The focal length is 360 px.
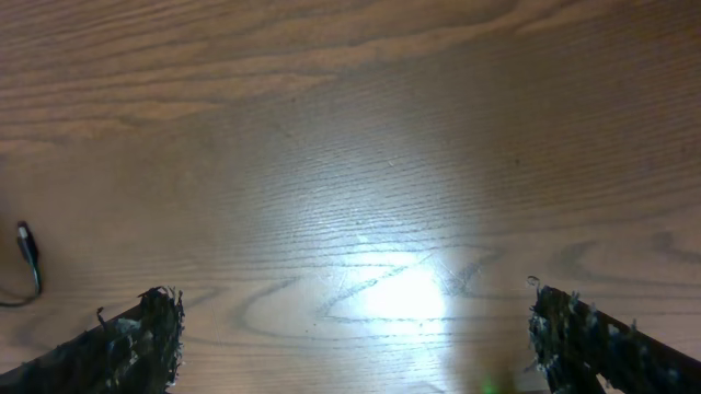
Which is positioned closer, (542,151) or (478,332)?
(542,151)

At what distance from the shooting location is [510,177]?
0.297 metres

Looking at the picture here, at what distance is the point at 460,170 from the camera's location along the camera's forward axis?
30.1 cm

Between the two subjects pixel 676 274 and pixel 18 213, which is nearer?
pixel 676 274

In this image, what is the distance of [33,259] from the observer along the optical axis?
1.309 feet

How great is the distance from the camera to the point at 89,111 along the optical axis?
0.331m

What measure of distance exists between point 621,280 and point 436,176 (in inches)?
7.48

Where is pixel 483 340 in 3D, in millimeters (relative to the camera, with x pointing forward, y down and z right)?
(352, 145, 136)

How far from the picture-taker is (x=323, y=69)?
0.290 meters

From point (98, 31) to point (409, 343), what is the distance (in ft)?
1.350

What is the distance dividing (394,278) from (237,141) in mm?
195

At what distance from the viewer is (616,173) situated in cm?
28.4

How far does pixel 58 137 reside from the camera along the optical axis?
34.5 centimetres

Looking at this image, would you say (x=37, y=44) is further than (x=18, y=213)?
No

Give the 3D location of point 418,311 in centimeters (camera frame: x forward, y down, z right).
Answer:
(35.1, 11.5, 7.1)

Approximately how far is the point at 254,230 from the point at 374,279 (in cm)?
12.6

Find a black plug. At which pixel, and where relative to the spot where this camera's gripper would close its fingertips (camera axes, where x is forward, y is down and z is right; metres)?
(26,251), offset (0.302, 0.028, -0.361)

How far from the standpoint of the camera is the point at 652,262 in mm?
303
